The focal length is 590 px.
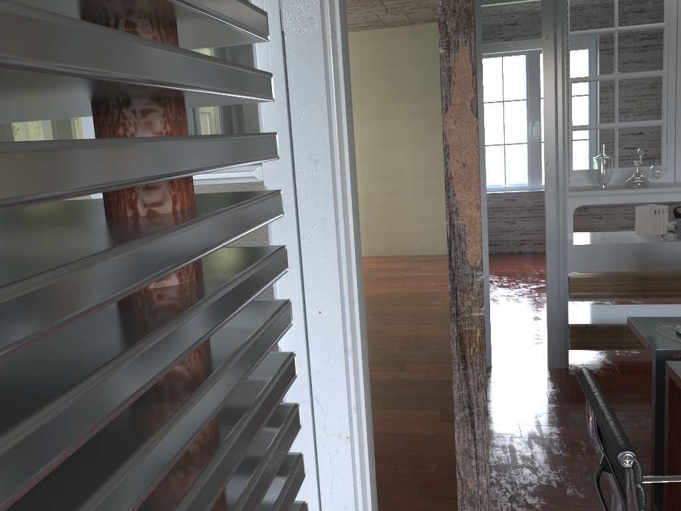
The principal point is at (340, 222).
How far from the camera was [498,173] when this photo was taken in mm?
7702

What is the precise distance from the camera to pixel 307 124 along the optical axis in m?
1.45

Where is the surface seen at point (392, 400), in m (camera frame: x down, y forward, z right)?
(1.12, 3.72, 0.33)

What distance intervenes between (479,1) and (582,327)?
2.26 metres

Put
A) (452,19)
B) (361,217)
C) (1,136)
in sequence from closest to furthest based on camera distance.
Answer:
(452,19)
(1,136)
(361,217)

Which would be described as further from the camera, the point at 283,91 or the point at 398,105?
the point at 398,105

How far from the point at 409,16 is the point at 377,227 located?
2727mm

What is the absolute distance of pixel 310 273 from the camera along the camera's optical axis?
59.3 inches

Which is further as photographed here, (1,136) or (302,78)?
(1,136)

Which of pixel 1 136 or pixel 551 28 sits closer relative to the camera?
pixel 1 136

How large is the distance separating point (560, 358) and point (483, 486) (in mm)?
3055

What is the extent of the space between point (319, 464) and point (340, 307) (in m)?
0.45

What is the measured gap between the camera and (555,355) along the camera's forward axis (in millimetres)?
4031

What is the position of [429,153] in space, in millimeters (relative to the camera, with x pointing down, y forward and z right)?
(-904, 7697, 1160)

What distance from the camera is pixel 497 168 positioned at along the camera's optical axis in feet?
25.3

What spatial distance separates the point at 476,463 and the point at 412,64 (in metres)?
6.86

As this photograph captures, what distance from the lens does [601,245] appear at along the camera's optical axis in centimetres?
386

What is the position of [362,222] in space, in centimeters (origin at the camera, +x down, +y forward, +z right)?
(0, 802, 30)

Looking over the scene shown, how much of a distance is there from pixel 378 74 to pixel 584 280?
14.9ft

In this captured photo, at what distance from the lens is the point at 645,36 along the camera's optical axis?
3.94 meters

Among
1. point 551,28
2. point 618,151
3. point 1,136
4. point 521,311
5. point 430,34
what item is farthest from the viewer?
point 430,34

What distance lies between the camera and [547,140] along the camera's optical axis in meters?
3.82

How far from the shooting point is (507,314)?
17.2 ft
